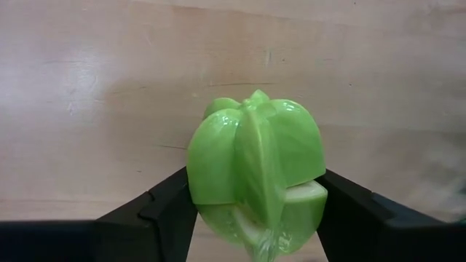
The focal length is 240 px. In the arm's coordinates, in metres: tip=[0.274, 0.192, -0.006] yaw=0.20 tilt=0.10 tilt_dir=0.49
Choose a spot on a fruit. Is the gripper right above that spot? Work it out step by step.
Fruit: pixel (254, 178)
Where the gripper would land: (256, 174)
Gap right in the picture ≈ -0.006 m
Gap up in the picture ≈ 0.015 m
Picture right, in the arm's axes = (cos(yaw), sin(yaw)) = (cos(0.20), sin(0.20)) = (0.980, 0.199)
Picture up, in the arm's axes = (-sin(yaw), cos(yaw)) = (-0.199, 0.980)
Move = gap right × picture right + gap up × picture up = -0.006 × (0.980, 0.199) + 0.015 × (-0.199, 0.980) = (-0.009, 0.014) m
Target = tip + move = (0.274, 0.192) + (-0.009, 0.014) = (0.265, 0.206) m
Length of the move = √((-0.009)² + 0.014²) = 0.017 m
Lined up (within 0.02 m)? 0.017 < 0.02, so yes
